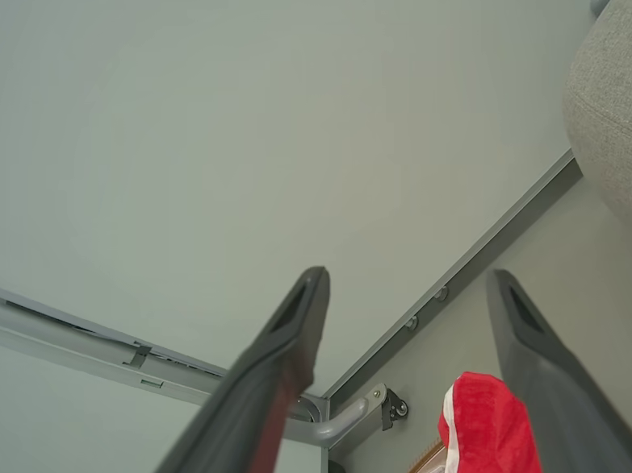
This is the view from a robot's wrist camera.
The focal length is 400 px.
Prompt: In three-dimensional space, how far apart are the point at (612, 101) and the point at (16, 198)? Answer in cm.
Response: Roughly 80 cm.

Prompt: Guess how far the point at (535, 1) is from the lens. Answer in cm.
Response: Roughly 50 cm.

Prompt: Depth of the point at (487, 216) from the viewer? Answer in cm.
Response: Roughly 68 cm.

